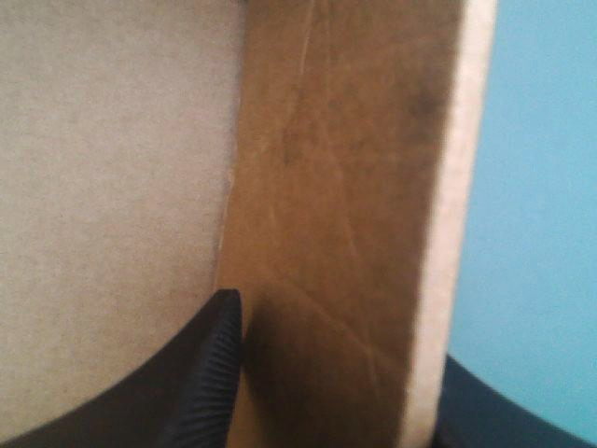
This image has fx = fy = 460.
When the spot at pixel 142,165 and the spot at pixel 279,427 are compared by camera distance, the farther is the spot at pixel 142,165.
From the spot at pixel 218,345 to the spot at pixel 279,427 it is 0.9 inches.
Looking through the camera, the spot at pixel 595,53 is about 6.1 inches away.
The depth of the spot at pixel 491,102 is 6.1 inches.
In camera coordinates, the spot at pixel 312,269 has a depth of 3.5 inches.
The camera sees the spot at pixel 308,311 at a depth of 3.5 inches.
